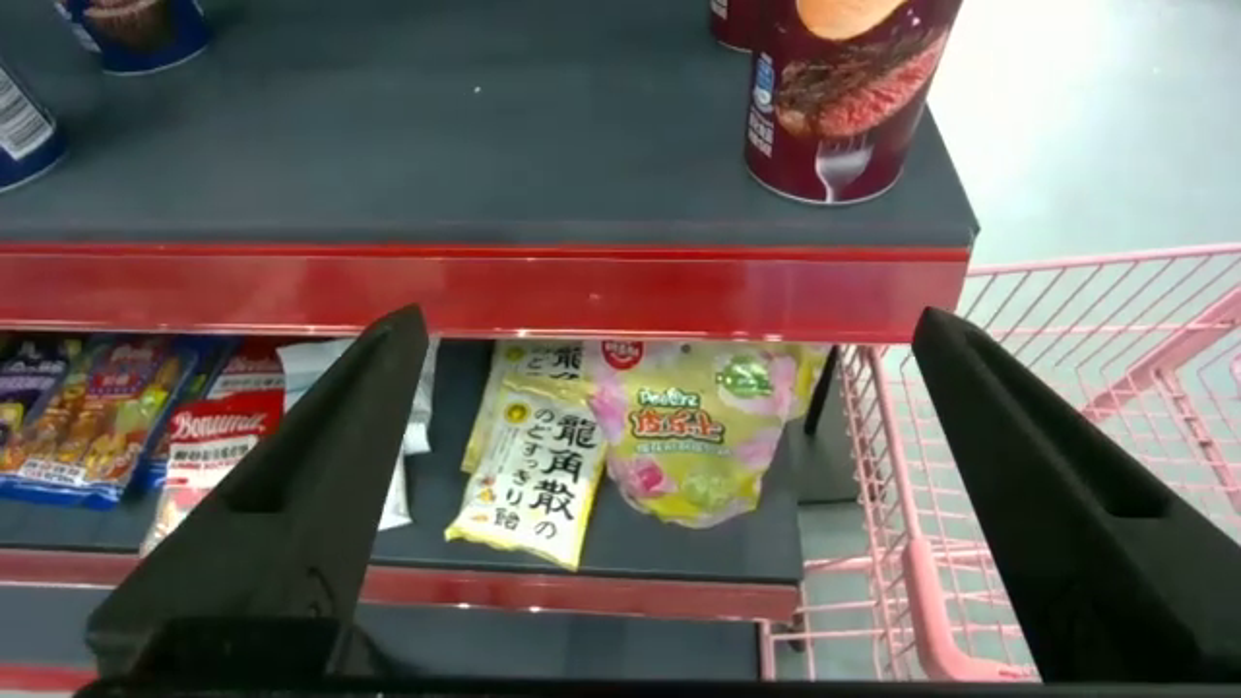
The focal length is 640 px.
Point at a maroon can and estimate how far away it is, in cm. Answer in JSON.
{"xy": [846, 51], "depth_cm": 20.7}
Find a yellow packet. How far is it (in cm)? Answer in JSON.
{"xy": [528, 503], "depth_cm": 60.4}
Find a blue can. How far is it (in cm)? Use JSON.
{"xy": [144, 35], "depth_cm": 35.0}
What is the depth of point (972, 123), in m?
1.876
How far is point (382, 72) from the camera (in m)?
0.351
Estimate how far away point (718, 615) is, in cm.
59.3
